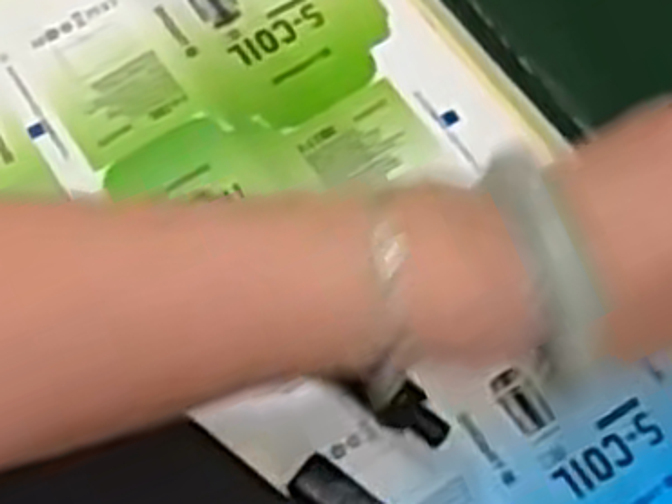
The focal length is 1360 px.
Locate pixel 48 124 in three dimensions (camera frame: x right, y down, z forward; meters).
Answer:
(-0.104, -0.046, 0.487)

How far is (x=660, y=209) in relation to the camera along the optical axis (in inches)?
13.94

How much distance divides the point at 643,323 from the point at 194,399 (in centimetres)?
11.9

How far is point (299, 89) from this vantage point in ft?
1.60

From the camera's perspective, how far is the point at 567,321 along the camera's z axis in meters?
0.35

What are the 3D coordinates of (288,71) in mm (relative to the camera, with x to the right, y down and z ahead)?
(-17, -66, 489)

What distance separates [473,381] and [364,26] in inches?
5.67

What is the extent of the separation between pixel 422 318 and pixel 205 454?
10.3 cm

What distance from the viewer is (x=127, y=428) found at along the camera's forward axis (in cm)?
35.5

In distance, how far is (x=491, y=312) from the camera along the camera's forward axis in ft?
1.14

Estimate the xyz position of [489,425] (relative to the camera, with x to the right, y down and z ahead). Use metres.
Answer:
(0.048, 0.054, 0.430)

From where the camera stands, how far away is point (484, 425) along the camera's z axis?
1.410ft

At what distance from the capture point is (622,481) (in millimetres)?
422

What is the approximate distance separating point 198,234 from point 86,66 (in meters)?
0.18

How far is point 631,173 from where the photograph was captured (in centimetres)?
35.8

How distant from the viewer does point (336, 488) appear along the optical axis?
416 millimetres
